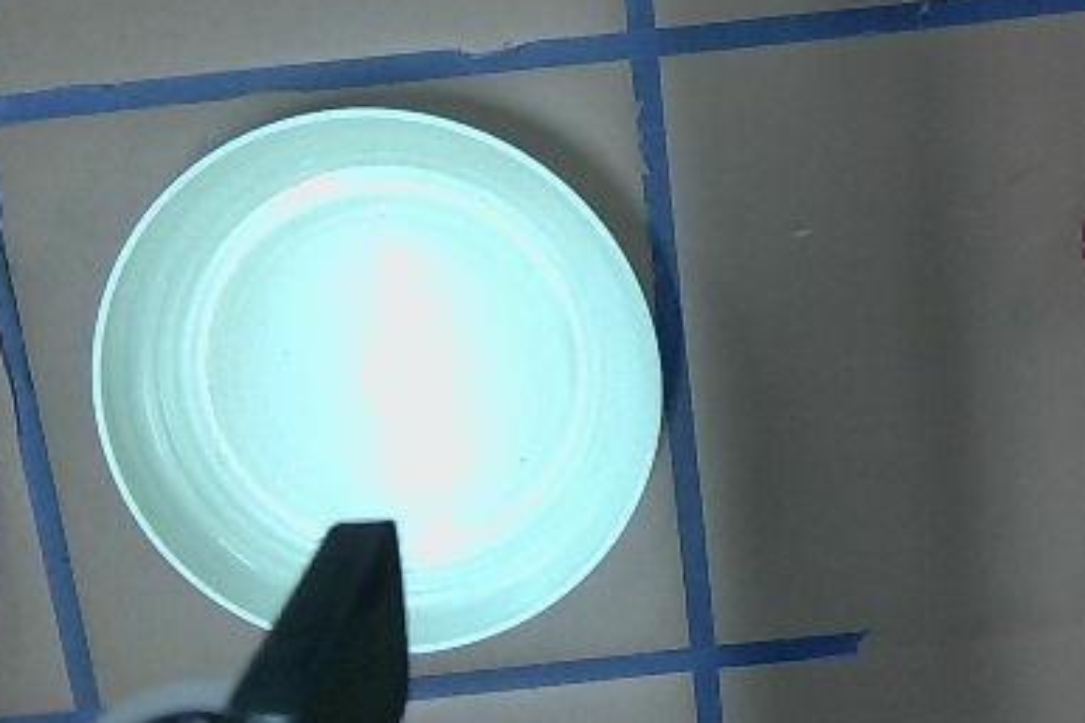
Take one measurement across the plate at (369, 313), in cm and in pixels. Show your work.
True size ≈ 19.7 cm
Edge pixels: (98, 332), (659, 419)
Size in the image = √((659 − 98)² + (419 − 332)²) = 568 px
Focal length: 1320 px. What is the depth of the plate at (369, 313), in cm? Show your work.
Distance = focal length × true size / size in the image = 1320 × 19.7 / 568 = 45.8 cm
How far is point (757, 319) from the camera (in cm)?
48.0
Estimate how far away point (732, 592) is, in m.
0.50
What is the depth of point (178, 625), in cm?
49.7
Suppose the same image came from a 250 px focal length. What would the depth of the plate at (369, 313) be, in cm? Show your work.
Distance = focal length × true size / size in the image = 250 × 19.7 / 568 = 8.7 cm
